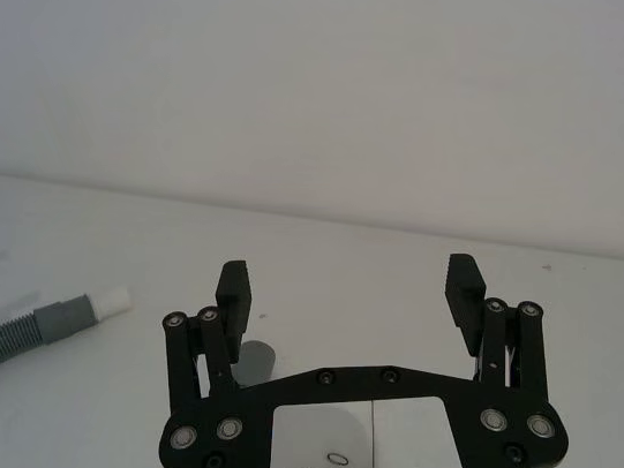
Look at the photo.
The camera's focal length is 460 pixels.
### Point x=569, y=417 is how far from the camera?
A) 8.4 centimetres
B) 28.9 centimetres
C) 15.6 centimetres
B) 28.9 centimetres

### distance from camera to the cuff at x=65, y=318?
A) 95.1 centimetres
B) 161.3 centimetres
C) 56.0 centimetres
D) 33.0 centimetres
D) 33.0 centimetres

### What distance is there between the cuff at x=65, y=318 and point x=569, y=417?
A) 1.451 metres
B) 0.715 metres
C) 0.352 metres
C) 0.352 metres

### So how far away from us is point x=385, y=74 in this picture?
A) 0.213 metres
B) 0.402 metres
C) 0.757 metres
B) 0.402 metres

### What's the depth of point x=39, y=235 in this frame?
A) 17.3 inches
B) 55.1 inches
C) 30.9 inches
A) 17.3 inches

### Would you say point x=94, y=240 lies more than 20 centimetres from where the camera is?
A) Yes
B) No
A) Yes

